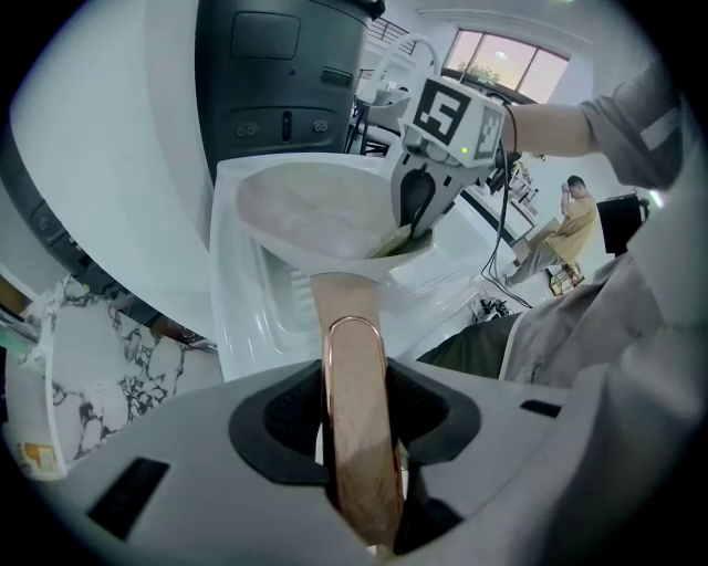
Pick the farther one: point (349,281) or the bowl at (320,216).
The bowl at (320,216) is deeper.
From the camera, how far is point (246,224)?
Around 143 millimeters.
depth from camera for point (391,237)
That's 220 millimeters.
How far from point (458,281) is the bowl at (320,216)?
302 millimeters
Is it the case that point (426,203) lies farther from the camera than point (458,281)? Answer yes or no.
No.
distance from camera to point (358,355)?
Point (358,355) sits about 94 millimeters away.
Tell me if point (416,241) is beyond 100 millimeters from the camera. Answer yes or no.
Yes.
